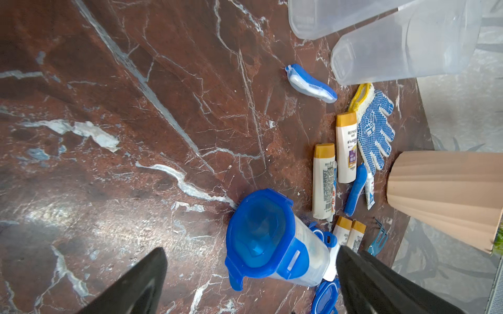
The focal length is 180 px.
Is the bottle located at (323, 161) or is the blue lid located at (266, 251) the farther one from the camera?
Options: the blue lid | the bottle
the bottle
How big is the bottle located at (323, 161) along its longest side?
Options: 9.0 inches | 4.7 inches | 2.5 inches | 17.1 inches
4.7 inches
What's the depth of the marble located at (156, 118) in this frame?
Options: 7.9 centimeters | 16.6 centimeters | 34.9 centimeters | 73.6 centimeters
16.6 centimeters
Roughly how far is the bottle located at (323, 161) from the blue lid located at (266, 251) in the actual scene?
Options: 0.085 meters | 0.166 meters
0.166 meters
